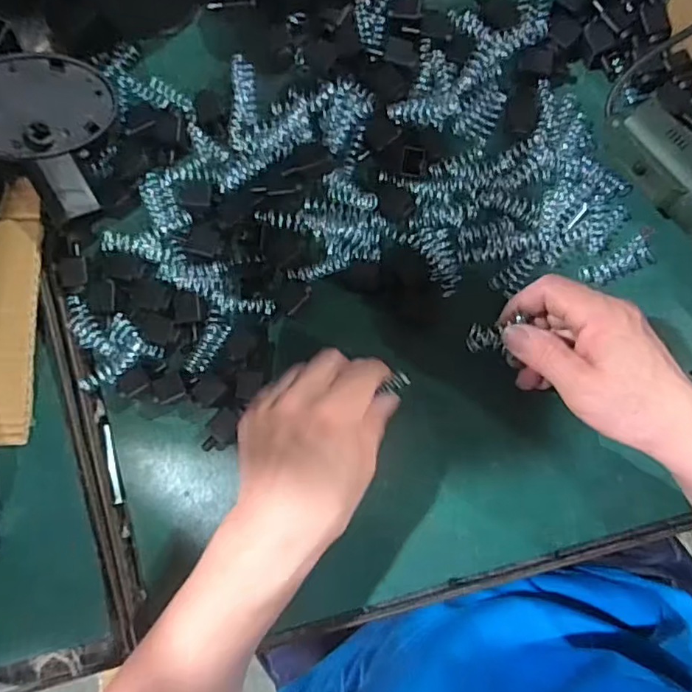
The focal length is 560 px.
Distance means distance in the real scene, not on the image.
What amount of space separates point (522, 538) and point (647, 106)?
298mm

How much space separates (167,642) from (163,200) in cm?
29.4

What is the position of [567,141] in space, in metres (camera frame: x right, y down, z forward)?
(0.160, -0.145, 0.394)

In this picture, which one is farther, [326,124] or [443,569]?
[326,124]

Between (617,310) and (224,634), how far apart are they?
272mm

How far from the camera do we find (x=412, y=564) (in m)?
0.364

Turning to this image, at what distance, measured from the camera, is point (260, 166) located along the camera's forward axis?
417mm

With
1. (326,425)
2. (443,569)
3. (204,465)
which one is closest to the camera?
(326,425)

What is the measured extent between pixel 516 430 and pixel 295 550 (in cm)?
17.2

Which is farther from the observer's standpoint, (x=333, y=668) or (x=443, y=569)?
(x=333, y=668)

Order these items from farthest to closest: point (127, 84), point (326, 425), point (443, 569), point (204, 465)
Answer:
point (127, 84) → point (204, 465) → point (443, 569) → point (326, 425)

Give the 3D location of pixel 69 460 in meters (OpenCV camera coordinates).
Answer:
(-0.193, 0.082, 0.405)

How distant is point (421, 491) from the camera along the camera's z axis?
37.3cm

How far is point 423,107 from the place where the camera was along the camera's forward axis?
0.407 m

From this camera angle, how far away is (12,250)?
418mm

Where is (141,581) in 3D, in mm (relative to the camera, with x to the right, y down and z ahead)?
(-143, 168, 398)

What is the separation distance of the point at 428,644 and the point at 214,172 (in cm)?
36.5

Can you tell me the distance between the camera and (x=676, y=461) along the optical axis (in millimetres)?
281

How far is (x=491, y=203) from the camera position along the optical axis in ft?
1.289

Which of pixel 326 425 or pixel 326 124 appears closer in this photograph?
pixel 326 425

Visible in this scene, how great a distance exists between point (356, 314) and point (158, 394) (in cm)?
14.8

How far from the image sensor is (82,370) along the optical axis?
417 mm

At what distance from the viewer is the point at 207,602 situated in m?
0.302
